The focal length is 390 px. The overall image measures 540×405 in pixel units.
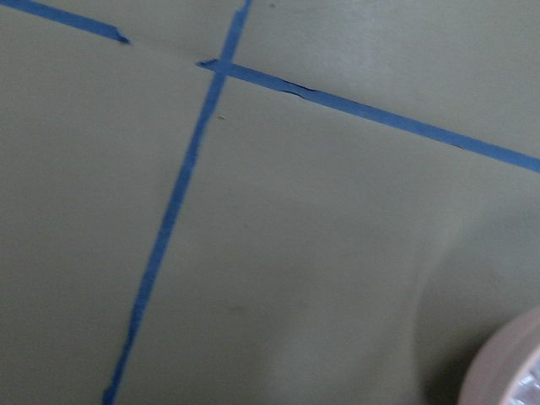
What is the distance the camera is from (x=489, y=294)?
0.968 feet

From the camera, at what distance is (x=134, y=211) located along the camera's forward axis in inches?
11.45

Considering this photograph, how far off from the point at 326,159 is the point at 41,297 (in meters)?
0.235

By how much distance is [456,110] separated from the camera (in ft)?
0.982

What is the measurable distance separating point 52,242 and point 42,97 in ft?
0.357

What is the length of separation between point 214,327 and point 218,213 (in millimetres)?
85

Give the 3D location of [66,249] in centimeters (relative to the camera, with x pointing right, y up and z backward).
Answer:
(-15.2, -3.6, -28.9)

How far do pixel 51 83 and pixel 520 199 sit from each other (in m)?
0.365

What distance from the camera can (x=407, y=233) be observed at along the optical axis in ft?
0.969

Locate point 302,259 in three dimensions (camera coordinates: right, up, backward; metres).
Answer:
(0.024, -0.044, -0.293)

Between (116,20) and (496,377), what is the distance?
1.186 ft

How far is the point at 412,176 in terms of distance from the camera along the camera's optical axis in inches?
11.68

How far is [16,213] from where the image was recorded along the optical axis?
0.947 ft

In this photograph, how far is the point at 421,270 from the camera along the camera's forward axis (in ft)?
0.966

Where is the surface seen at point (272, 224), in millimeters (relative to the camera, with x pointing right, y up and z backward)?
(1, -17, -293)

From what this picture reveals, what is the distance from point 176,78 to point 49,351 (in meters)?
0.223

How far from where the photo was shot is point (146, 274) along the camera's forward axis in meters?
0.289

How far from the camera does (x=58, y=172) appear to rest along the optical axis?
0.290 meters
